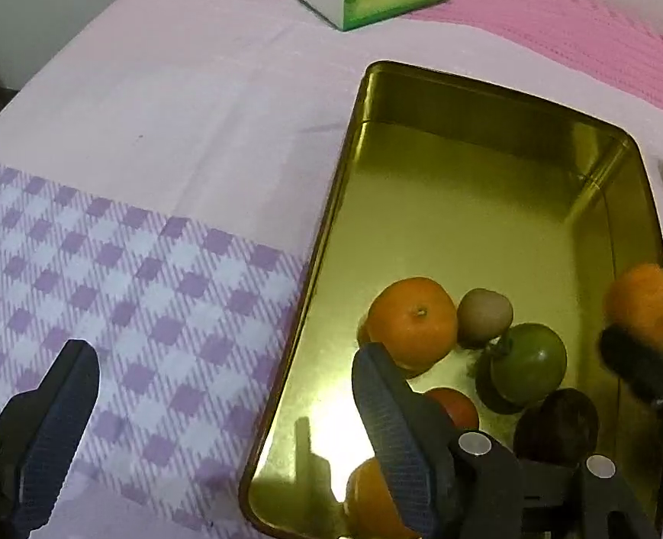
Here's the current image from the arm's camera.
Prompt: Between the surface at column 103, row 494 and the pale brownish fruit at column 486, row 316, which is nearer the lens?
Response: The nearer one is the surface at column 103, row 494.

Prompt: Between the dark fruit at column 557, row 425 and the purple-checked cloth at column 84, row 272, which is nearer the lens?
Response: The nearer one is the dark fruit.

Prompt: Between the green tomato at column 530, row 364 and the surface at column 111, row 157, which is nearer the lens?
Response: The nearer one is the green tomato at column 530, row 364.

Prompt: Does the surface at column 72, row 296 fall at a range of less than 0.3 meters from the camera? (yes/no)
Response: Yes.

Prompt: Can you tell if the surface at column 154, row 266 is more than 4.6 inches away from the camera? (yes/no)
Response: Yes.

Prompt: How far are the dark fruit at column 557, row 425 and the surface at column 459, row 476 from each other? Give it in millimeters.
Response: My estimate is 120 millimeters.

